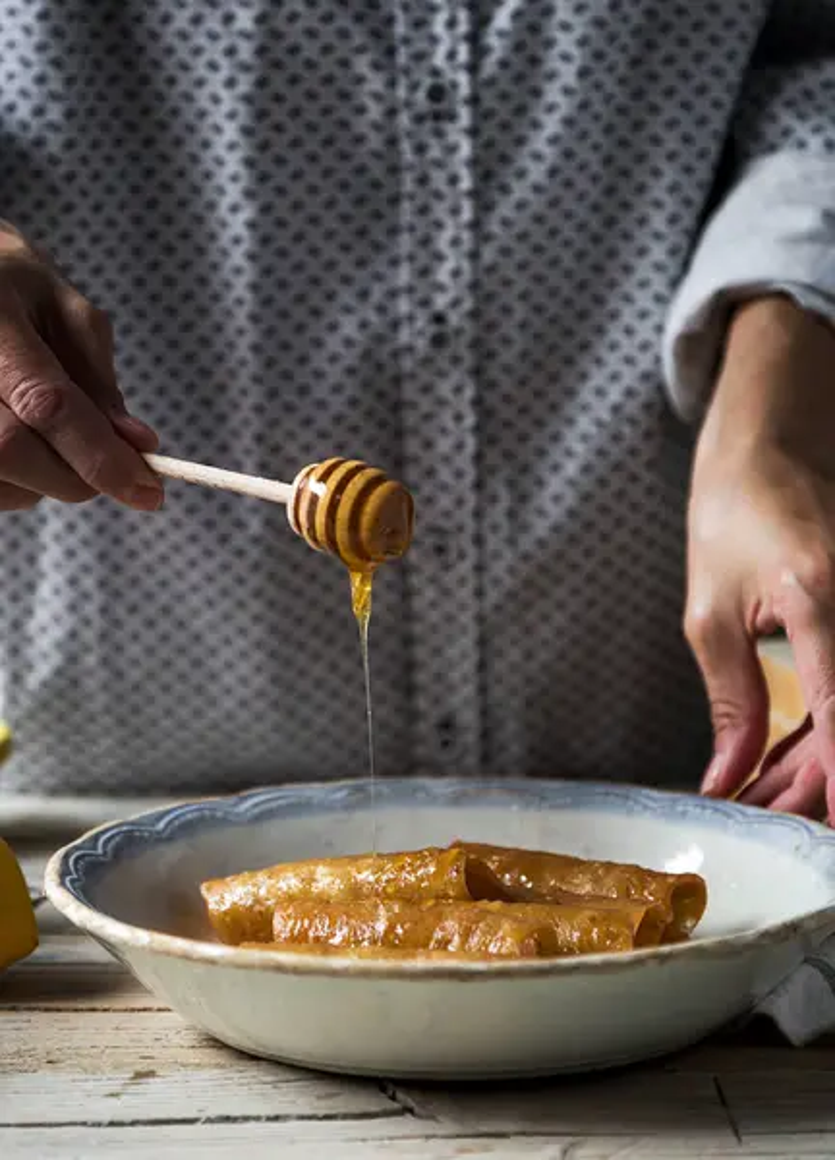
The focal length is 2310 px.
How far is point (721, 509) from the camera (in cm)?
81.7
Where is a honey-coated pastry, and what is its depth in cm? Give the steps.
Position in the image: (466, 927)
Opposite edges: (273, 923), (660, 930)
Size in pixels = sqrt((660 - 273)**2 + (930 - 923)**2) = 387 px
Physical size ~ 10.7 cm
Depth = focal length * physical size / size in pixels = 2310 * 10.7 / 387 = 63.9 cm
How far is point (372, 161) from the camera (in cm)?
100.4
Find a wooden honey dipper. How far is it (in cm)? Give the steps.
Position in the image: (323, 505)
Opposite edges: (143, 457), (412, 530)
Size in pixels = sqrt((412 - 143)**2 + (530 - 457)**2) = 279 px
Physical size ~ 8.1 cm
Depth = focal length * physical size / size in pixels = 2310 * 8.1 / 279 = 67.1 cm
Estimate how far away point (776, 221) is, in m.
0.92
